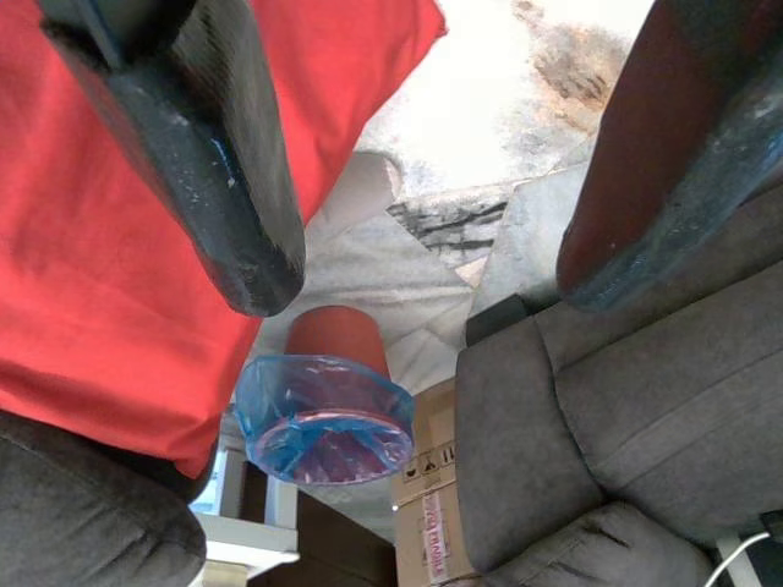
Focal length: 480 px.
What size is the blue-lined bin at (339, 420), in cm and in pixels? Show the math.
True size ≈ 31.4 cm
Opposite edges: (235, 418), (412, 423)
Apparent size = sqrt((412 - 235)^2 + (423 - 418)^2) = 177 px
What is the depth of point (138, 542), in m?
0.359
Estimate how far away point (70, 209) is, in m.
0.326
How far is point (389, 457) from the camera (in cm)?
88.6
